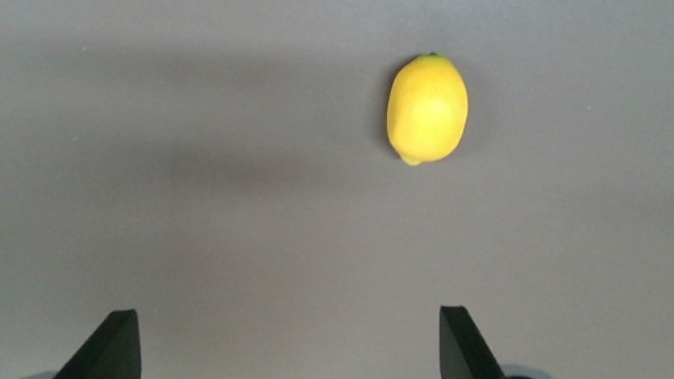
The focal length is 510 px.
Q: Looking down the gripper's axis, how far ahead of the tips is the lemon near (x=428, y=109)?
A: 8.5 in
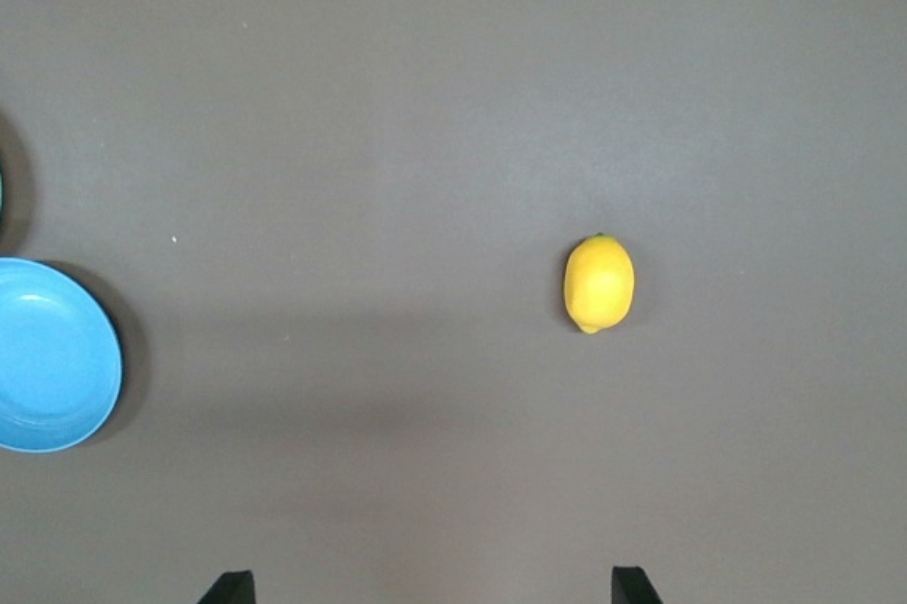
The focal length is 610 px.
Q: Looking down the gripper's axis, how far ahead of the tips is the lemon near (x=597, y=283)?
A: 14.8 in
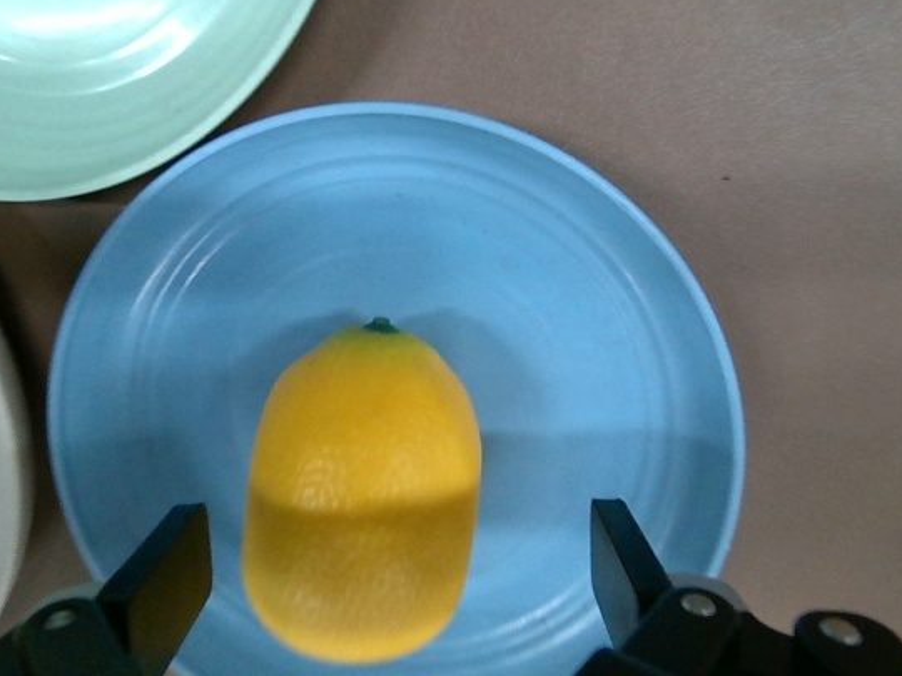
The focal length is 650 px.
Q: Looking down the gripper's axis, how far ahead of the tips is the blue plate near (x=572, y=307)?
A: 0.8 in
